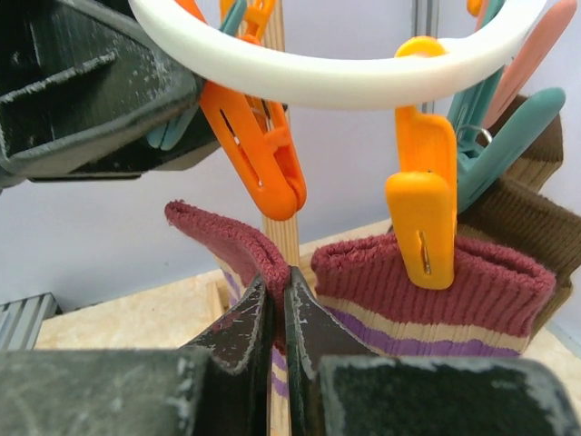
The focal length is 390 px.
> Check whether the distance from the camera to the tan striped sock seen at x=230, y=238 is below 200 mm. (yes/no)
yes
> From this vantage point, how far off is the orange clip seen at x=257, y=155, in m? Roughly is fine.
The depth of the orange clip seen at x=257, y=155 is 0.12 m.
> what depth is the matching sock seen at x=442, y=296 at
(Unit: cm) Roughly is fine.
Seen from the camera, the matching sock seen at x=442, y=296 lies at a depth of 12 cm.
